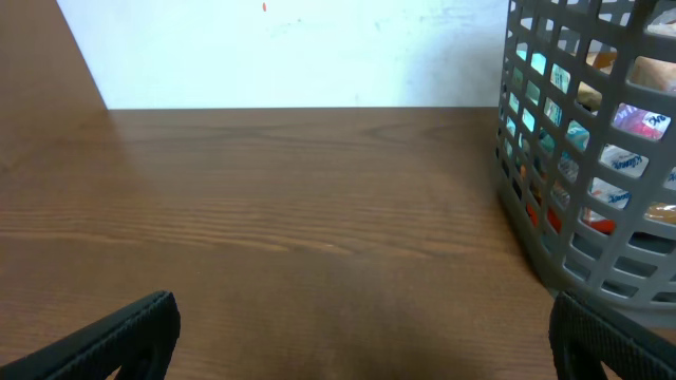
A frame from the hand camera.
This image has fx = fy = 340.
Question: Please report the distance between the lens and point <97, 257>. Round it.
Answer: Maybe 35 centimeters.

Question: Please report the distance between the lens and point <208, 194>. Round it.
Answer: Maybe 43 centimeters.

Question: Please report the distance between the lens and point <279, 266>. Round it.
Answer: Maybe 33 centimeters.

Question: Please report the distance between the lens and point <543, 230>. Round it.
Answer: Maybe 28 centimeters.

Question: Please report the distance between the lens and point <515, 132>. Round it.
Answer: Maybe 32 centimeters.

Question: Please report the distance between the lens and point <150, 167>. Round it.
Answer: Maybe 49 centimeters.

